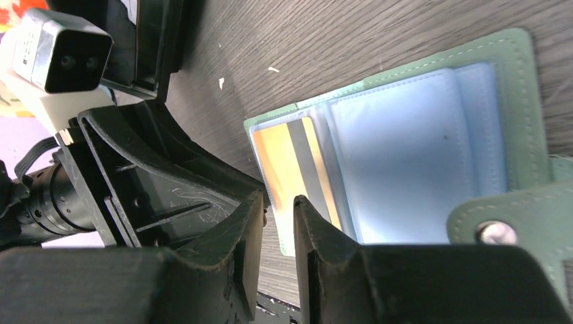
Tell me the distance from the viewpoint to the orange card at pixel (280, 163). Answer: about 7.3 inches
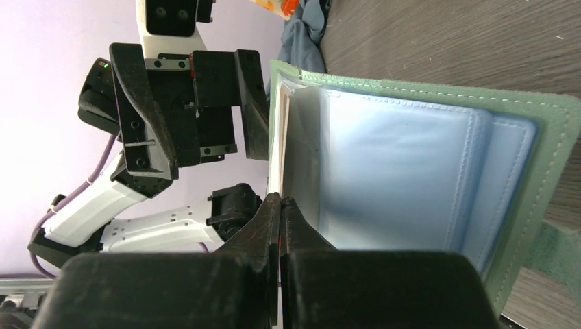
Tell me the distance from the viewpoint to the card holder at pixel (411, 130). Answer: about 4.0 inches
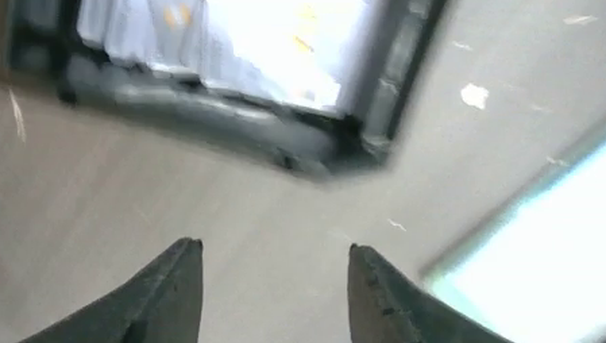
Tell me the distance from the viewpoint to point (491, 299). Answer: about 13.9 inches
